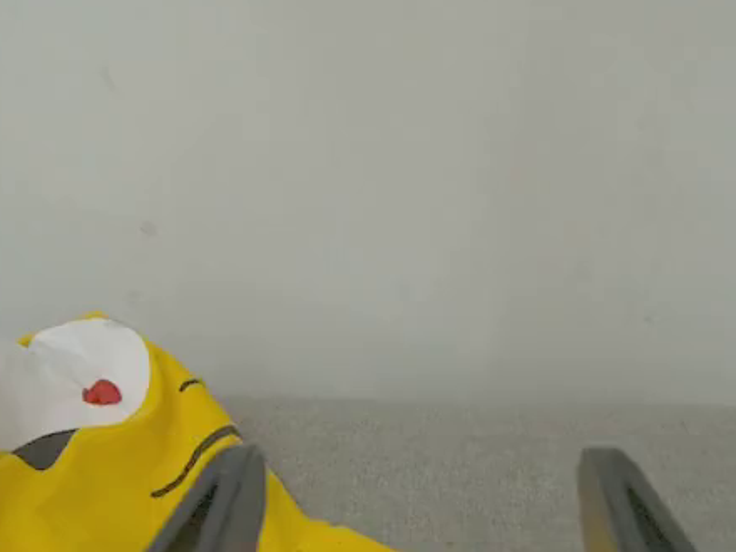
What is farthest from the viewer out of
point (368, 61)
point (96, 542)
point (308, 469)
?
point (368, 61)

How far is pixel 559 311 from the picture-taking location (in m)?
0.52

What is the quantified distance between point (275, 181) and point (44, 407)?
195 mm

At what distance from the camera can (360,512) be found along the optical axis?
333 millimetres

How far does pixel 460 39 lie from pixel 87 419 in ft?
0.90

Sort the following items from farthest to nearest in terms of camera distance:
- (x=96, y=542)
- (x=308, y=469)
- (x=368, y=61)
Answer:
1. (x=368, y=61)
2. (x=308, y=469)
3. (x=96, y=542)

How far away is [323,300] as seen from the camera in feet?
1.76

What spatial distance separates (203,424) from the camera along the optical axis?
0.36 metres

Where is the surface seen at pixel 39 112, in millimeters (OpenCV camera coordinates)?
(-188, -92, 498)

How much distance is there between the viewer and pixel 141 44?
475 millimetres

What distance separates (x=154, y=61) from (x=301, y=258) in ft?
0.46

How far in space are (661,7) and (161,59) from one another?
0.27 m

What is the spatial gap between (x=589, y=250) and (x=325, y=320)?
6.88 inches

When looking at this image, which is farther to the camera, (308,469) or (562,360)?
(562,360)

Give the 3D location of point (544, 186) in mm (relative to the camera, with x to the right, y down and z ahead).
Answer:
(105, -52, 490)

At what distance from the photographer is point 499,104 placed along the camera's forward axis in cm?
47.2

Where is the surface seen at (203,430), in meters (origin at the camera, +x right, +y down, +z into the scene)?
(-0.071, 0.067, 0.354)

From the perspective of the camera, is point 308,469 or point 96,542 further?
point 308,469

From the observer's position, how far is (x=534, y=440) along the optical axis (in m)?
0.39

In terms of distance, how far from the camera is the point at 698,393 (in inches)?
21.26

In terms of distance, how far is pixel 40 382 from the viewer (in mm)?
385

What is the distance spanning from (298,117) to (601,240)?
19.5cm
